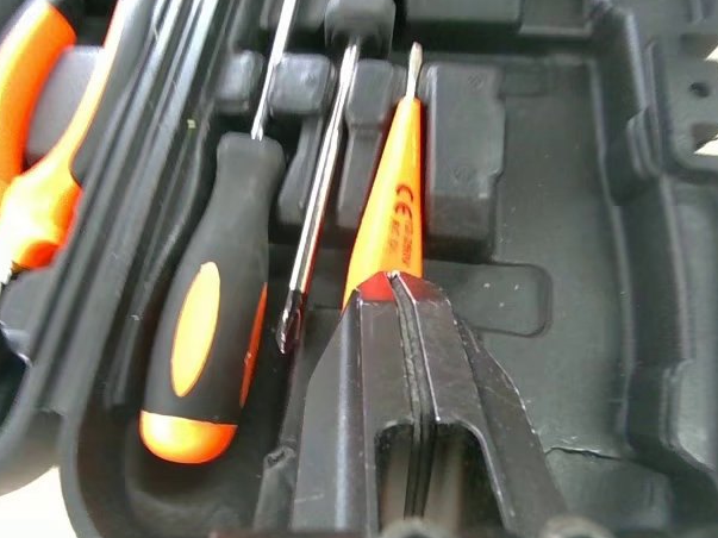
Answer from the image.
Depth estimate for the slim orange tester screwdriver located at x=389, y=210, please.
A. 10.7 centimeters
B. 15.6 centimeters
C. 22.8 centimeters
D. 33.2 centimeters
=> A. 10.7 centimeters
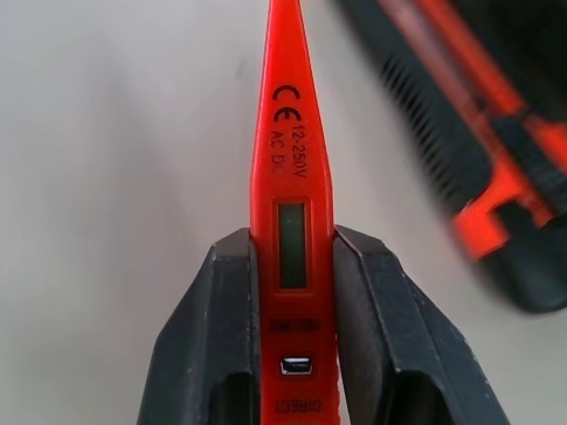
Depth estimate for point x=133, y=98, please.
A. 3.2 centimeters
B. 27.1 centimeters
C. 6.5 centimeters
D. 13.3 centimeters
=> D. 13.3 centimeters
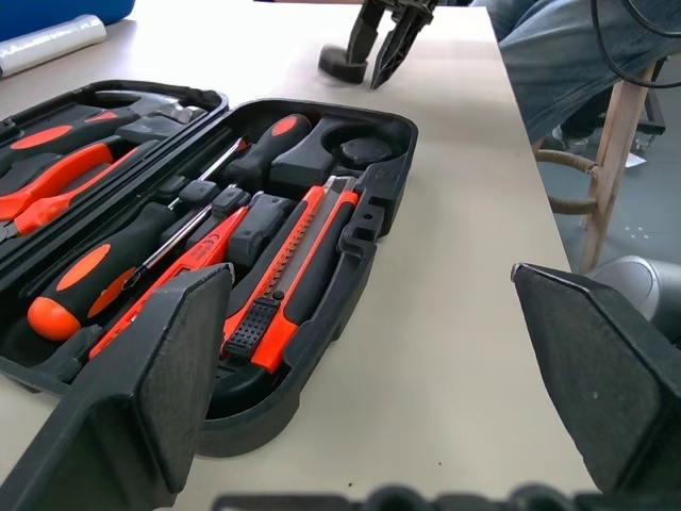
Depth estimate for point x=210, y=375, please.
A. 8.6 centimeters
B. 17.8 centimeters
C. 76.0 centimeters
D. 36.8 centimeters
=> A. 8.6 centimeters
